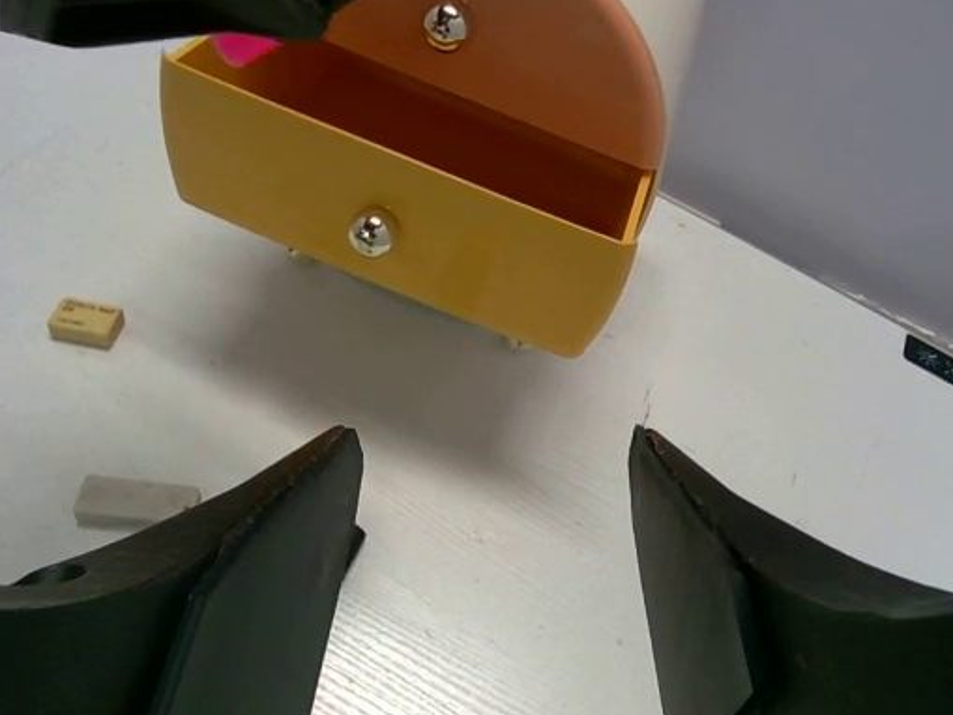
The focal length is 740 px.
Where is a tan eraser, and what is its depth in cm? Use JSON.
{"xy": [88, 324], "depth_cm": 41.0}
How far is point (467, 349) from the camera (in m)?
0.481
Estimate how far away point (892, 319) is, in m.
0.635
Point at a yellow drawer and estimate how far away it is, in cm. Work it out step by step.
Position in the image: (513, 221)
Opposite edges: (161, 88), (628, 273)
Apparent size = sqrt((628 - 161)**2 + (273 - 88)**2) = 502 px
True size ~ 22.2 cm
Distance = focal length * true size / apparent size = 740 * 22.2 / 502 = 32.7 cm
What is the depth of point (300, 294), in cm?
47.5
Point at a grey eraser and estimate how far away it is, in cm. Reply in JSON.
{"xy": [109, 502], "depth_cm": 35.6}
